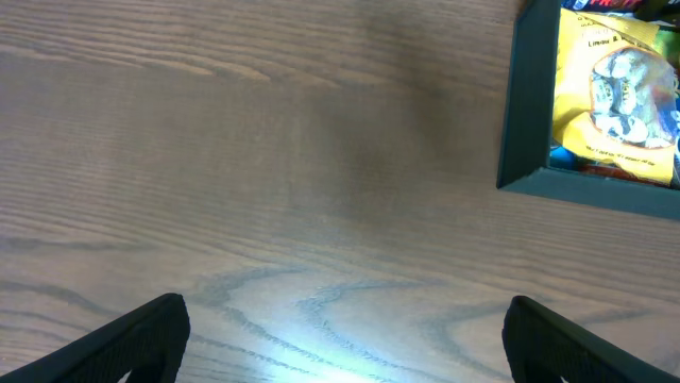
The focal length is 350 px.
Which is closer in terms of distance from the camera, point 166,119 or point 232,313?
point 232,313

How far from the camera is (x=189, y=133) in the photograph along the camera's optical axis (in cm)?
34.2

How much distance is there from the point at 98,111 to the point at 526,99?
1.346ft

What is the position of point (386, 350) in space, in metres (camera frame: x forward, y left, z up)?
(0.299, -0.038, -0.137)

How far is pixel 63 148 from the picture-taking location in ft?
1.13

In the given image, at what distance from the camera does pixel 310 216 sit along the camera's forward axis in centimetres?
32.2

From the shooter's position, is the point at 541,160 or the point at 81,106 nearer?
the point at 541,160

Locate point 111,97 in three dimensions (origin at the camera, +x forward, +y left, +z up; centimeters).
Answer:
(35.2, 23.8, 9.8)

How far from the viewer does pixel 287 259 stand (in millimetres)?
316

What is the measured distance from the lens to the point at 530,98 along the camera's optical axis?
28.3 centimetres

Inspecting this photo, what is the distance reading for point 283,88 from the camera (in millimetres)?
347

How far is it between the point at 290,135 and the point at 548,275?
0.27 metres

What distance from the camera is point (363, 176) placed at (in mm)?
328

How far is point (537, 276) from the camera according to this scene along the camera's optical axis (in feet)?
1.00

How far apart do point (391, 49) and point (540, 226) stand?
22.3 centimetres

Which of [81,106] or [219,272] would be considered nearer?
[219,272]

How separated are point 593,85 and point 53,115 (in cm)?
49.9

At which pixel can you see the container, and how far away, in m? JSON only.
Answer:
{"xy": [522, 106], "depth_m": 0.298}
